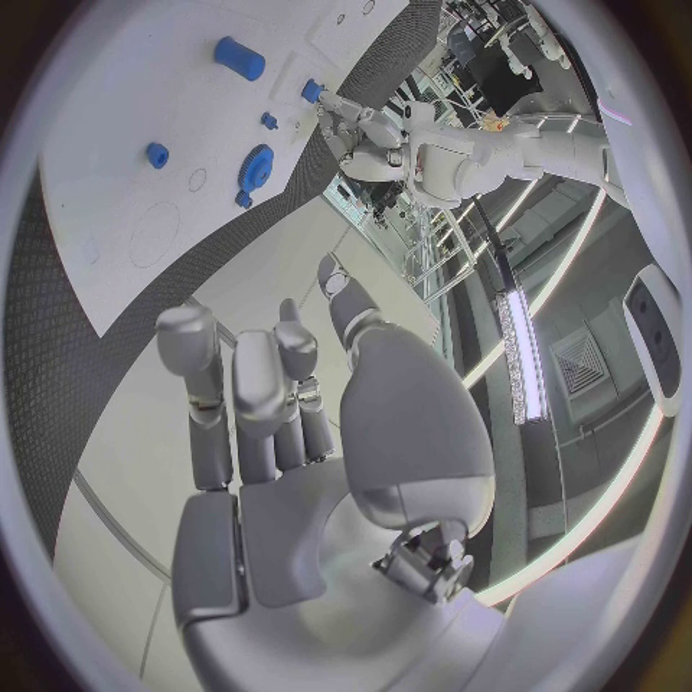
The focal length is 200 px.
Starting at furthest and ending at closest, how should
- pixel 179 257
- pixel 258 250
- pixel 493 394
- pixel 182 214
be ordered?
pixel 493 394
pixel 258 250
pixel 179 257
pixel 182 214

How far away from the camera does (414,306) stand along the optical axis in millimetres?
1675

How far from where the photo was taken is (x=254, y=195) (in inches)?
11.21

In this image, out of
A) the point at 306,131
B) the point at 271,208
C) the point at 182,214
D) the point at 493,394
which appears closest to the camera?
the point at 182,214

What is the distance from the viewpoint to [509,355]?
1.630 ft

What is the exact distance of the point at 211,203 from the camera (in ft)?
0.641

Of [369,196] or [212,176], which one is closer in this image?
[212,176]

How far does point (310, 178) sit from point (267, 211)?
189mm

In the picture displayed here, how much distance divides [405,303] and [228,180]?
63.97 inches

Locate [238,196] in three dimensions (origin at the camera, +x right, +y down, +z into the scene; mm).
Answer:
(-151, -180, 236)

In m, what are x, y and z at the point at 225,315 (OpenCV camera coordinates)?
(-0.699, -0.155, 1.072)

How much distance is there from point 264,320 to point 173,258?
42.81 inches

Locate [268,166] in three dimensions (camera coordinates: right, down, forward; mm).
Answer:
(-104, -211, 228)

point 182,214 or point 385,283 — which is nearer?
point 182,214

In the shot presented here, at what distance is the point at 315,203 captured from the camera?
1.240 metres

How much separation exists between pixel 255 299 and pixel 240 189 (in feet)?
3.399

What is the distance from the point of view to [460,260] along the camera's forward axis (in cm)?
308.5

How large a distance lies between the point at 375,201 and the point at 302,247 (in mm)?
1094

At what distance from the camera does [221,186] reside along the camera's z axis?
7.49 inches

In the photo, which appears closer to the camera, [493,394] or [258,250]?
[258,250]

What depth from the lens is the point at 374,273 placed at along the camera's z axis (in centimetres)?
150.4

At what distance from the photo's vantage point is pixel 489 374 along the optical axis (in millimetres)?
2023

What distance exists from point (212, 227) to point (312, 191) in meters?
0.478
